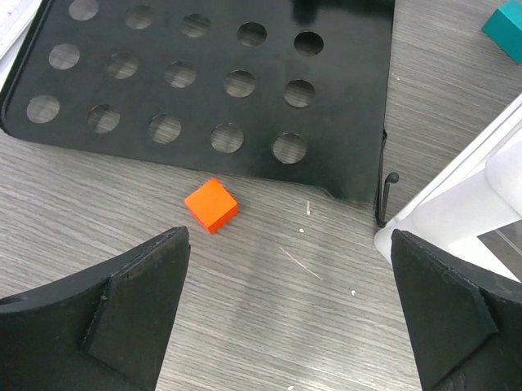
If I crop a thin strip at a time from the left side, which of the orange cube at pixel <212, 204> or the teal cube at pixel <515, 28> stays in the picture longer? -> the teal cube
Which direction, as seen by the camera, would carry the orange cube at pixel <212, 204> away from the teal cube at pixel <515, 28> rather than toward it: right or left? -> left
